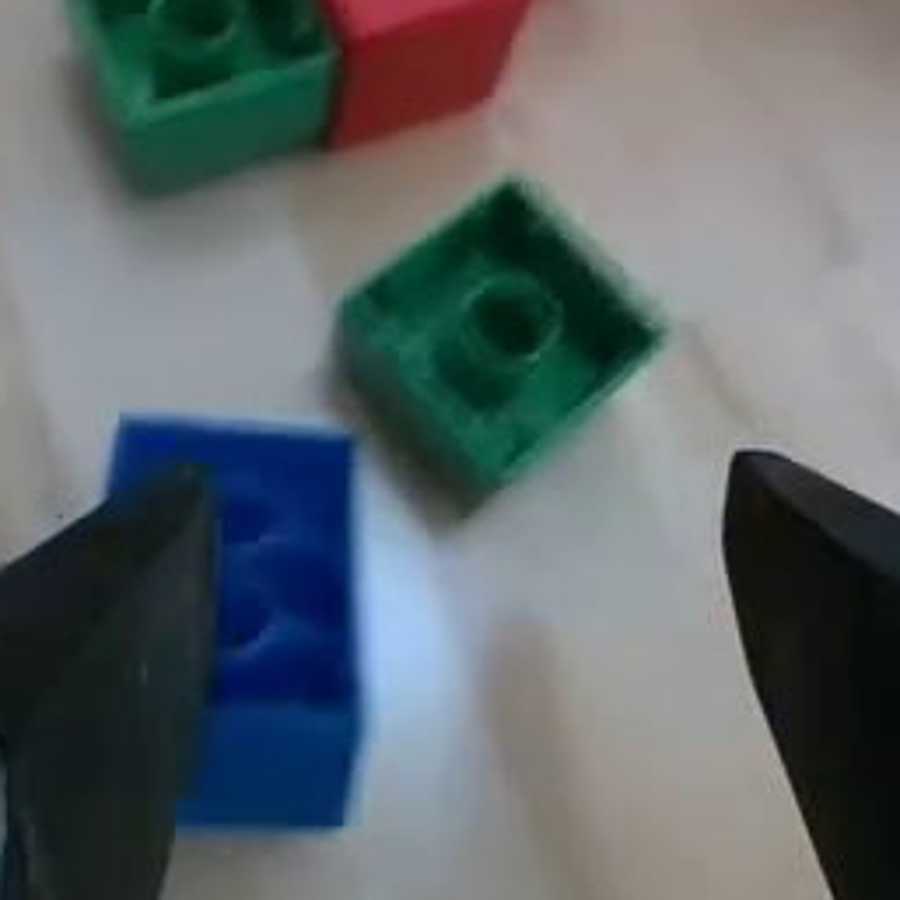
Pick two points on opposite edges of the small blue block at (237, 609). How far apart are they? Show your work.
Real size ≈ 4.9 cm
Opposite edges: (231, 422), (244, 828)
Size in pixels = √((244 - 231)² + (828 - 422)²) = 406 px
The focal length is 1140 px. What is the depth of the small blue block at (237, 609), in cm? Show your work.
Depth = focal length · real size / size in pixels = 1140 · 4.9 / 406 = 13.8 cm
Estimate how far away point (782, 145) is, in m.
0.195
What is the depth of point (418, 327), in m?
0.155
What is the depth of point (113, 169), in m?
0.179
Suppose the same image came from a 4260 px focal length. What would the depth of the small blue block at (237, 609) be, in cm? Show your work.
Depth = focal length · real size / size in pixels = 4260 · 4.9 / 406 = 51.4 cm
